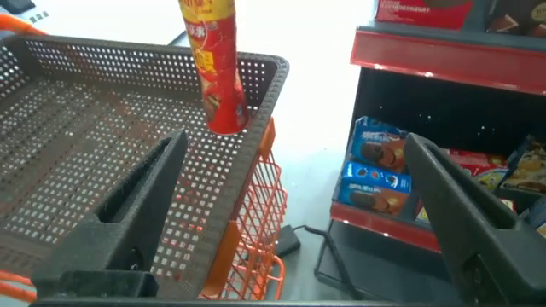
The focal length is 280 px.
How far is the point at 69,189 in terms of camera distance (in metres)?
0.368

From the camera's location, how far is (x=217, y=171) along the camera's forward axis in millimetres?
384

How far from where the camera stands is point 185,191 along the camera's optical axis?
37.0 centimetres

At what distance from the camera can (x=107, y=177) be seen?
38.0cm

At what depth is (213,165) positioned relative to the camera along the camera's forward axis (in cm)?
39.2

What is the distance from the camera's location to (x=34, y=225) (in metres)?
0.337

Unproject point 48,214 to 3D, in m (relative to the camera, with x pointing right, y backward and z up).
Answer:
(-0.281, -0.345, -0.072)

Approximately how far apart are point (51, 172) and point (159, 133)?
0.153 meters

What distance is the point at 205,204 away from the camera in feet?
1.173

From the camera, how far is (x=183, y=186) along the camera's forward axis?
1.229 ft

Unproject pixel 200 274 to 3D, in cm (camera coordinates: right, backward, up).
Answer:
(-5.5, -21.4, -9.0)

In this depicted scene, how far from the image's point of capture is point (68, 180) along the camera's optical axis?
0.378 meters

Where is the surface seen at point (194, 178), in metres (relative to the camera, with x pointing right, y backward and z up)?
(-0.106, -0.381, -0.029)
